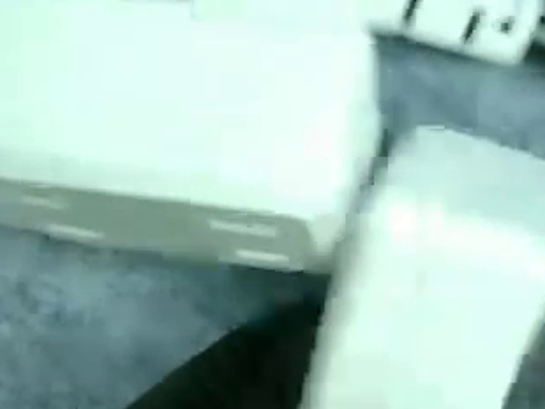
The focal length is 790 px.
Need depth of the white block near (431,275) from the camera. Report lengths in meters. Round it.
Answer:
0.10m
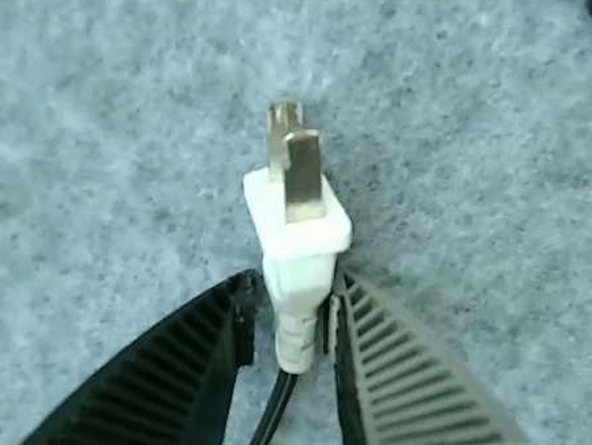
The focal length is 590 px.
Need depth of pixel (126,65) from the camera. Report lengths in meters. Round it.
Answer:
0.10m
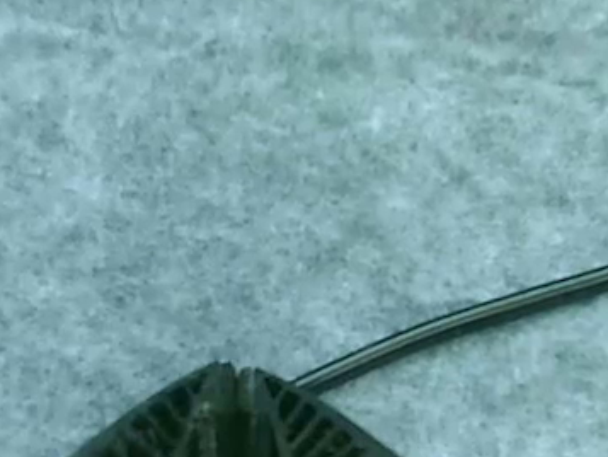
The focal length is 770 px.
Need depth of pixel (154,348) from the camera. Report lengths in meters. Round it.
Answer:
0.13m
